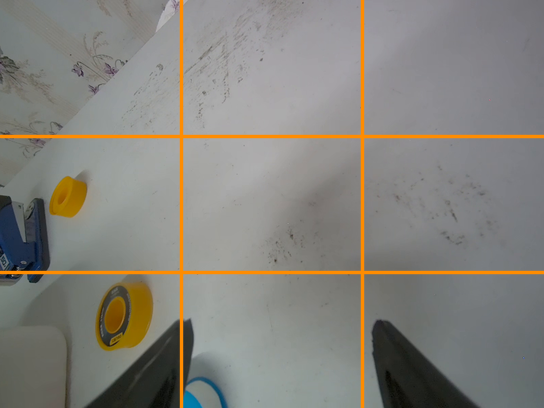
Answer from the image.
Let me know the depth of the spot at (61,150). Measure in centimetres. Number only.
44.0
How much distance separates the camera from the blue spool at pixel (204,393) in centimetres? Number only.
16.0
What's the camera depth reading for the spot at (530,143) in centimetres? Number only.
12.8
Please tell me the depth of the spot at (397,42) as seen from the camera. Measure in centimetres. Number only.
18.5
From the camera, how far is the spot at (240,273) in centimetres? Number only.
18.9
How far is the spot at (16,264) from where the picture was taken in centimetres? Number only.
31.2
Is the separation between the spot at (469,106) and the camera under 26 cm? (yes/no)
yes
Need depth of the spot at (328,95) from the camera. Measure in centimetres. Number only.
20.0
